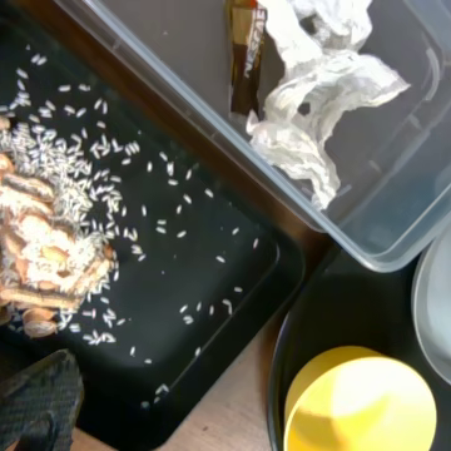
Image up/down needed from the tool axis for the brown wrapper: up
distance, fingertips to the black tray located at <351, 308> (m): 0.248
end effector to the brown wrapper axial (m): 0.207
the brown wrapper horizontal side vs hand: left
